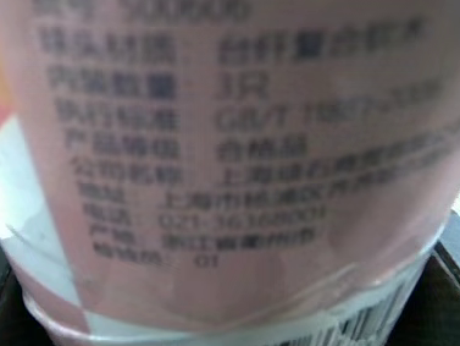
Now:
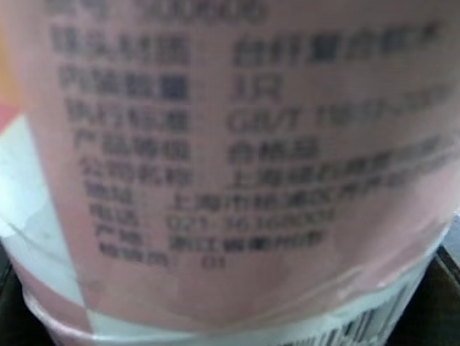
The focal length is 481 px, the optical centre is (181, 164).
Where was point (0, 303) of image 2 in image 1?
on the gripper
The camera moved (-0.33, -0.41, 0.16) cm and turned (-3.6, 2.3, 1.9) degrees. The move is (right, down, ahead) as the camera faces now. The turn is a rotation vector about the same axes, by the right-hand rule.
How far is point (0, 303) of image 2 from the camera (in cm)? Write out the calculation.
Match in image 1: it moves with the camera, so can't triangulate
Depth by eye ~ 6.1 cm
